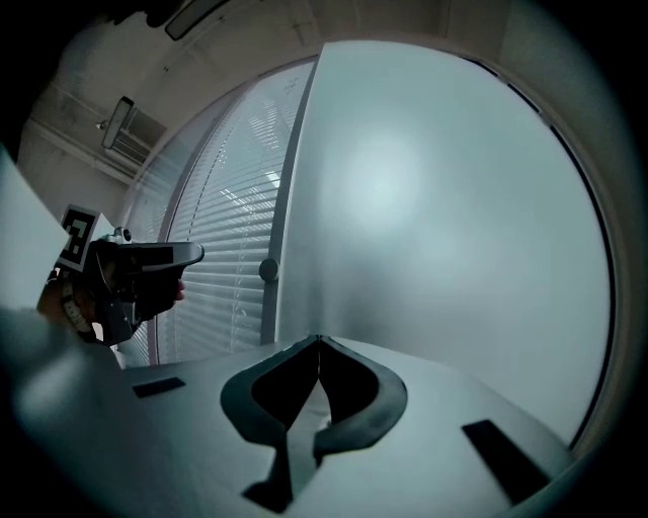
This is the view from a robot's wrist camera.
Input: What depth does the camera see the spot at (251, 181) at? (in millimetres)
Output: approximately 287 mm
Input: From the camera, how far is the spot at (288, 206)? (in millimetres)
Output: approximately 222 mm
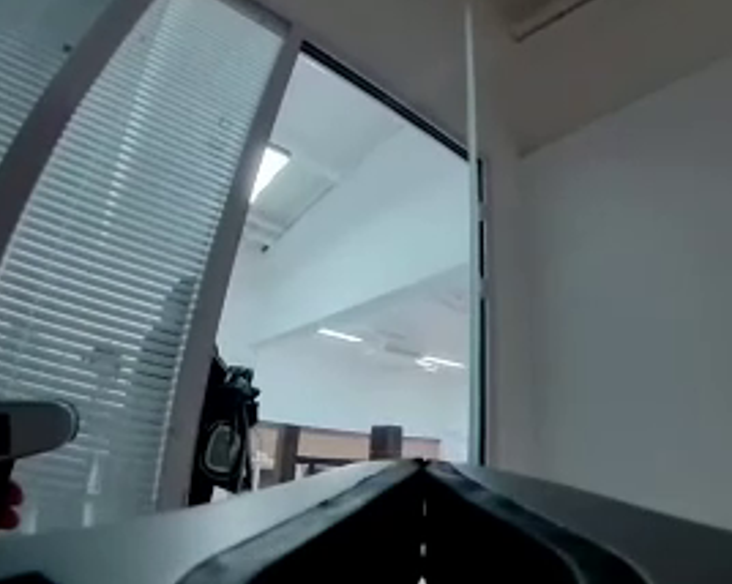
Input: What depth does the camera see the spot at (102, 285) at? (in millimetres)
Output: approximately 758 mm
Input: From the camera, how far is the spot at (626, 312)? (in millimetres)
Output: approximately 1234 mm
